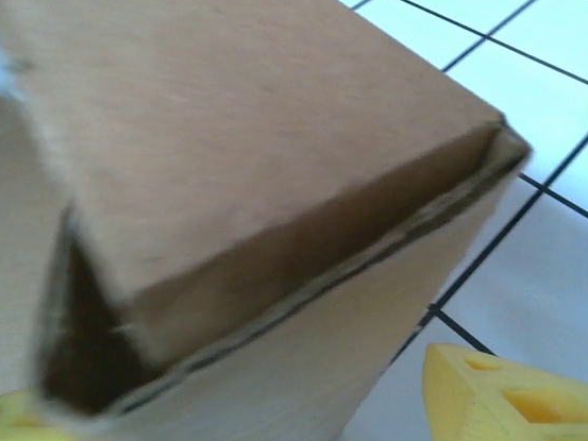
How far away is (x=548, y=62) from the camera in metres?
0.289

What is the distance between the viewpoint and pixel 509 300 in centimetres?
20.0

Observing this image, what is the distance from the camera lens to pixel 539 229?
0.219m

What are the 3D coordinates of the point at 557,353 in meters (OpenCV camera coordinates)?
(0.117, 0.059, 0.185)

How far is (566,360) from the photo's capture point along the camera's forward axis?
183 mm

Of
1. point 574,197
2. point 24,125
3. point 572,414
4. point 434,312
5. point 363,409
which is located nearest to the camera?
point 572,414

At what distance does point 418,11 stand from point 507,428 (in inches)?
13.51

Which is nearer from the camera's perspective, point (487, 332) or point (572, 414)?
point (572, 414)

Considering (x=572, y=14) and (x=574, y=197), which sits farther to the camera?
(x=572, y=14)

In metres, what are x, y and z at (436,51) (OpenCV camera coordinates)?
(0.104, -0.123, 0.303)

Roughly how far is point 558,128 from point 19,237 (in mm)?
325

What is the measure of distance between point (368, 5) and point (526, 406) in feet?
1.114

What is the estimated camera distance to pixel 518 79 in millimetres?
281

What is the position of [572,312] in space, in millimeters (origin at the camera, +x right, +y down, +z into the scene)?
(130, 43, 194)

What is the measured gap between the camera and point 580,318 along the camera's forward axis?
0.193 meters

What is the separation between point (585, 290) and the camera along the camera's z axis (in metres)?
0.199

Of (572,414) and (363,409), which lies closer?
(572,414)

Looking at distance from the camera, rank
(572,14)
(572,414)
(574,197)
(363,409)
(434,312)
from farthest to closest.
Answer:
(572,14) → (574,197) → (434,312) → (363,409) → (572,414)

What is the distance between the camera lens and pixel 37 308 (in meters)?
0.207

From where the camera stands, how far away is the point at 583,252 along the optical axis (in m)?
0.210

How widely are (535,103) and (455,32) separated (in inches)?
3.46

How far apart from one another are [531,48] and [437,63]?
7.0 centimetres

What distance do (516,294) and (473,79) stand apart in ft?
0.517
